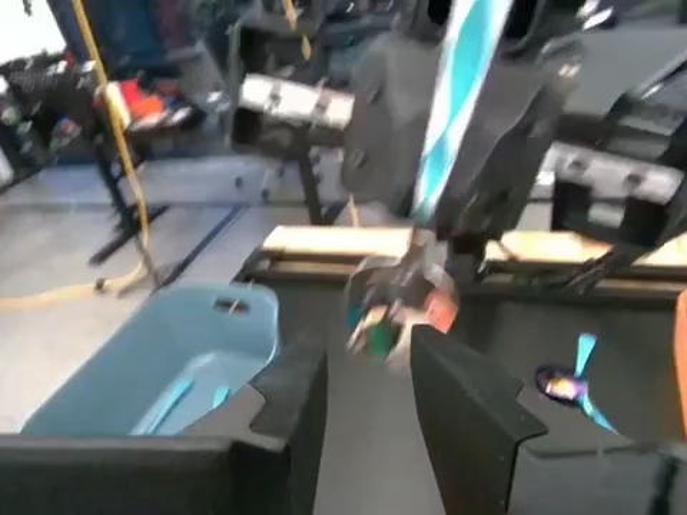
Between the spot at pixel 163,308 and the spot at pixel 465,70, the more distant from the lens is the spot at pixel 163,308.
Between the spot at pixel 188,211 and the spot at pixel 85,341, the more distant from the lens is the spot at pixel 188,211.
Between the spot at pixel 92,115 and the spot at pixel 498,232, the more distant from the lens is the spot at pixel 92,115.
From the viewpoint of this photo, the spot at pixel 96,422 is 508 millimetres away.
The vector from the spot at pixel 188,211 to the spot at pixel 96,422 has a length of 2977 millimetres.
